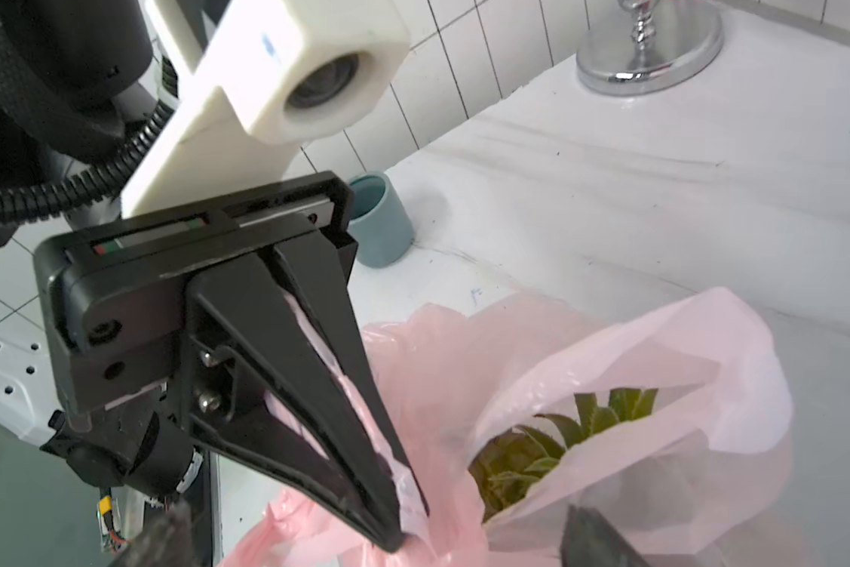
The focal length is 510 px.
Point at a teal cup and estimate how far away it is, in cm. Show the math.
Pixel: (376, 221)
Endpoints: (362, 175), (392, 263)
Apparent size = √((392 - 362)² + (263 - 175)²) = 93 px
True size ≈ 9.7 cm
Distance = focal length · true size / apparent size = 510 · 9.7 / 93 = 53.2 cm
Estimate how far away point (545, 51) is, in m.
0.703
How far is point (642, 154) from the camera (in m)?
0.508
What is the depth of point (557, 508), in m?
0.202
